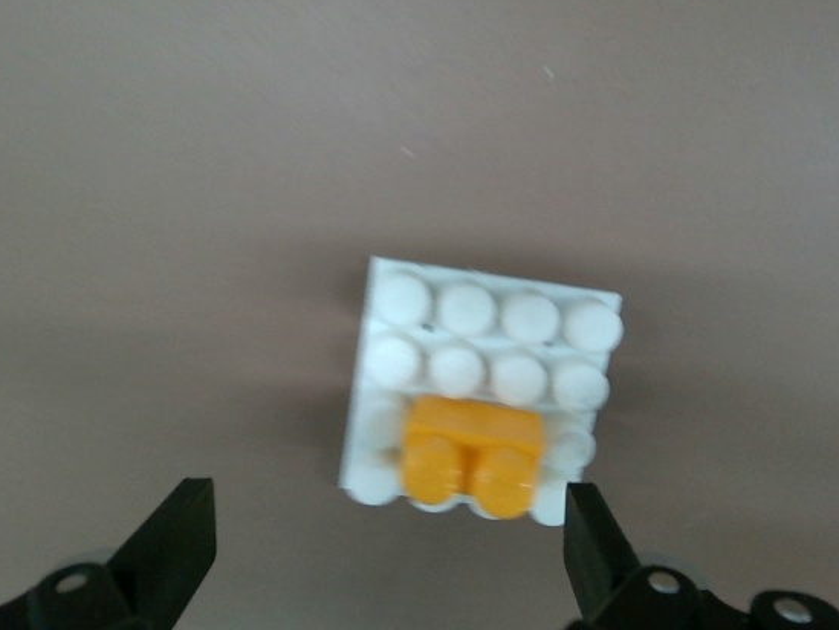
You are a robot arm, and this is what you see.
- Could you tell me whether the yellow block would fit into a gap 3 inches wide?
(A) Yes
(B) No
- A
